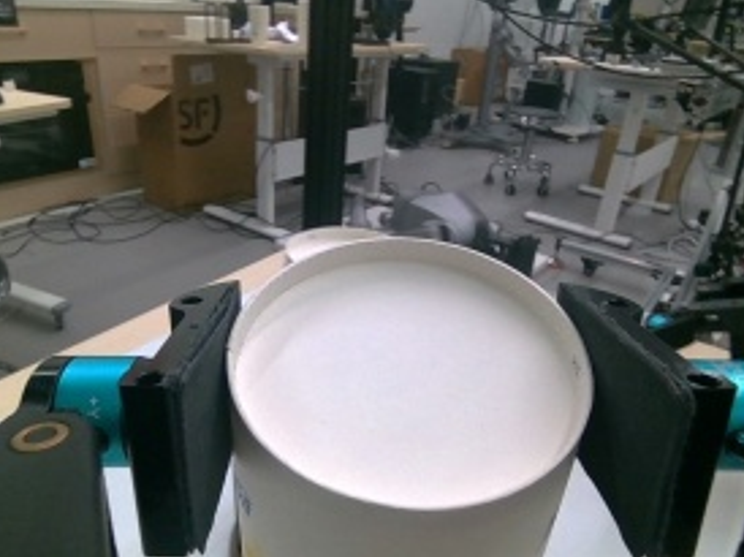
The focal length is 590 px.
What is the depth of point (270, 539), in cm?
8.4
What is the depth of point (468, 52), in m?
4.27
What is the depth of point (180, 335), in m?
0.09
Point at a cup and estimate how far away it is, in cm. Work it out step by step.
Position in the image: (400, 430)
Edge pixels: (234, 441), (577, 441)
Apparent size = 577 - 234 = 343 px
Actual size ~ 4.7 cm
Distance from the camera = focal length * actual size / apparent size = 590 * 4.7 / 343 = 8.1 cm
